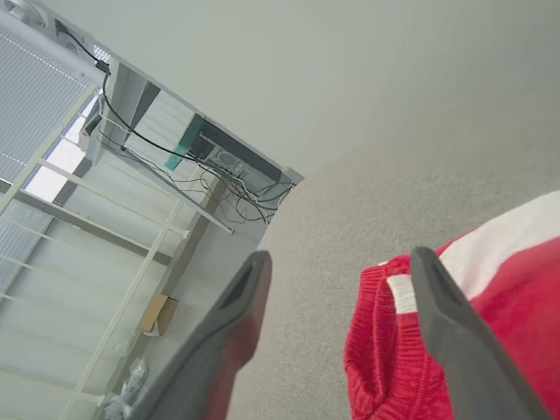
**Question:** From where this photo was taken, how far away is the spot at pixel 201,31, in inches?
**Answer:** 28.9

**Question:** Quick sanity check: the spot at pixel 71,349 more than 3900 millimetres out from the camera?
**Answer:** no

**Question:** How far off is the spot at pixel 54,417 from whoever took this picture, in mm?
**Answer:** 2416

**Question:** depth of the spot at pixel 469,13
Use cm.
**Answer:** 46.1

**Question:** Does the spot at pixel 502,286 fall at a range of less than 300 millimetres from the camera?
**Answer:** yes

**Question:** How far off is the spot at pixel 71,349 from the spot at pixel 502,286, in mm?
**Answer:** 2874

